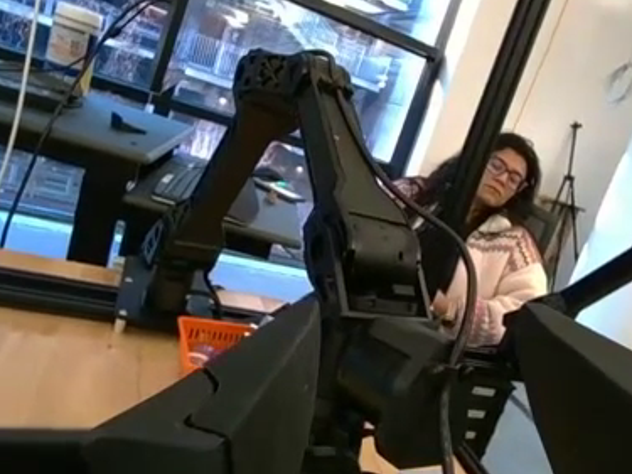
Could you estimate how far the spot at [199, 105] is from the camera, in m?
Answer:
Around 3.54 meters
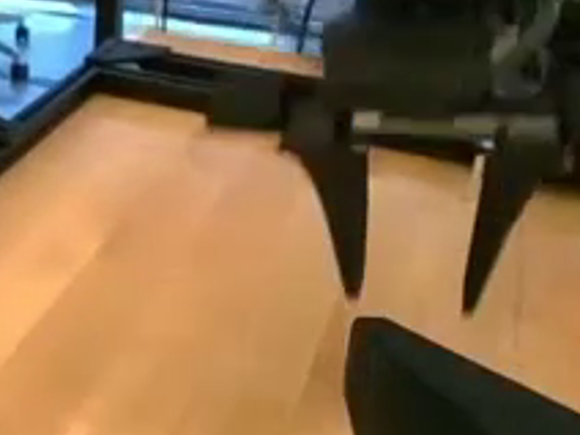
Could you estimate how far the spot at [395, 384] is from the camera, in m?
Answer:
Around 0.10 meters
